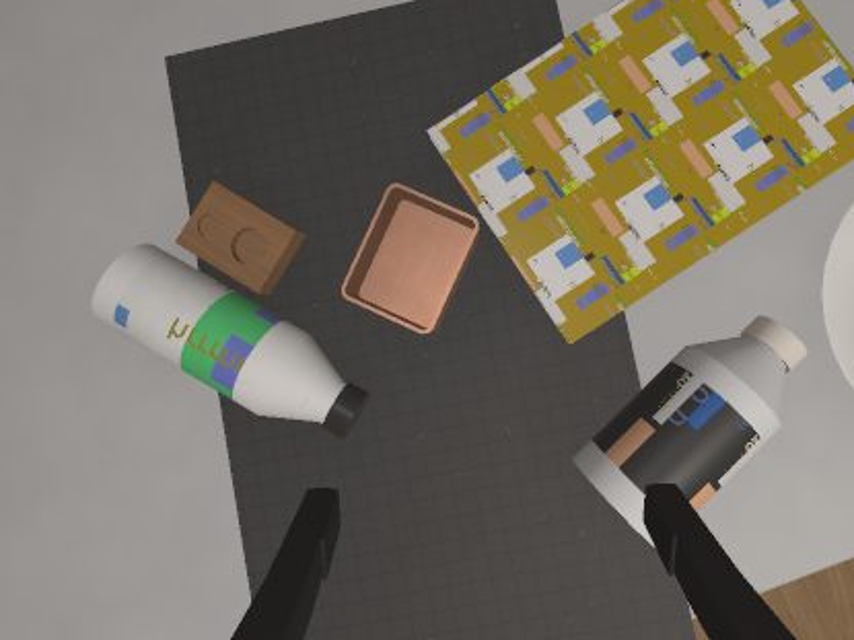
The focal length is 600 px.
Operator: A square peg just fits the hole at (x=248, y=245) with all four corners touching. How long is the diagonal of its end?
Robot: 0.022 m
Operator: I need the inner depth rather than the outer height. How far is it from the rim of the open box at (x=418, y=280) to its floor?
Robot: 0.036 m
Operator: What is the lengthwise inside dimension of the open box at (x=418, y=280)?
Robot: 0.066 m
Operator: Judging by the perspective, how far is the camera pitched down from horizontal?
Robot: 84 degrees
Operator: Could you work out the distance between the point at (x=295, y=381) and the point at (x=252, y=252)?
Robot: 0.090 m
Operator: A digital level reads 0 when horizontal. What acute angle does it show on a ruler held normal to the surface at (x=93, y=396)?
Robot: 90 degrees
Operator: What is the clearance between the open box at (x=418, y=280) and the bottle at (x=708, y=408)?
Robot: 0.104 m
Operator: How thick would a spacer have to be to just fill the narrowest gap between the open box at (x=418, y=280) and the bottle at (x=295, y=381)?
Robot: 0.031 m
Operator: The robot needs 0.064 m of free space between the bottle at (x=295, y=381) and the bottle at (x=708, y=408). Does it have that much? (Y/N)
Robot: Y
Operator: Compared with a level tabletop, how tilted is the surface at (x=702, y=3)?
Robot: 0 degrees
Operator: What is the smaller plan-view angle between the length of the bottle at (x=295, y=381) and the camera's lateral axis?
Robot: 29 degrees
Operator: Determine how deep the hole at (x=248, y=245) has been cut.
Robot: 0.007 m
